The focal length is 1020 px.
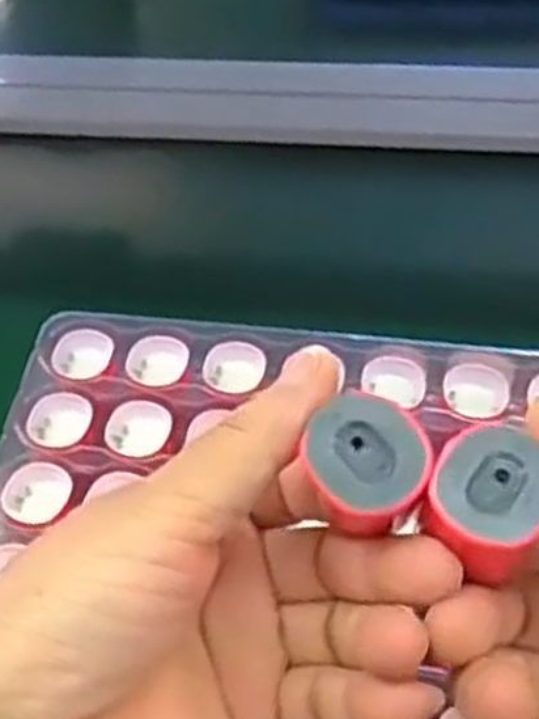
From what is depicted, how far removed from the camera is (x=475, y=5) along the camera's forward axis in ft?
2.789

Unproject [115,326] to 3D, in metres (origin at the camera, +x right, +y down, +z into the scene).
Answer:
(-0.073, -0.015, 0.482)

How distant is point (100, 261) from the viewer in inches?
51.37

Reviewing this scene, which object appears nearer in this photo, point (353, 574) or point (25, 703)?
point (25, 703)

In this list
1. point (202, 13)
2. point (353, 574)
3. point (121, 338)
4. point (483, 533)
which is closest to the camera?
point (483, 533)

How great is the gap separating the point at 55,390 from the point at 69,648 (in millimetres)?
254

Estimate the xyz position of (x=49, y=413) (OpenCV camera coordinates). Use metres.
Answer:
(-0.100, 0.024, 0.452)

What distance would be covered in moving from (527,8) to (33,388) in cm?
57.5

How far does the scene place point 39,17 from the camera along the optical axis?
1.315 m

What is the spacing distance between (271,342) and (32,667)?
0.275 meters

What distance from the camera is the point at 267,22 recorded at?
5.011ft

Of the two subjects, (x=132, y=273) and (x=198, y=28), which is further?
(x=198, y=28)

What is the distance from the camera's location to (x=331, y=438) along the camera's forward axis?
9.70 inches

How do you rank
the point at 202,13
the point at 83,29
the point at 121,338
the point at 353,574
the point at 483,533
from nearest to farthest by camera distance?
the point at 483,533 → the point at 353,574 → the point at 121,338 → the point at 83,29 → the point at 202,13

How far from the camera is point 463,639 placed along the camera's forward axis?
9.26 inches

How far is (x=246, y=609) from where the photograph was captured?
27.0 centimetres

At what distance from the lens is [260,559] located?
0.904 feet

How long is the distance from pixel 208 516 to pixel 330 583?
0.048 metres

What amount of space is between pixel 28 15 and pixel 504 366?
1040 millimetres

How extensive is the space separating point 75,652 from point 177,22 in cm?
142.2

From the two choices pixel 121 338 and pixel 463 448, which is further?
pixel 121 338

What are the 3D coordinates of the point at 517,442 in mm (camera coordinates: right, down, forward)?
(58, 20, 246)

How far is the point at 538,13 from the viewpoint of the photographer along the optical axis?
2.771ft
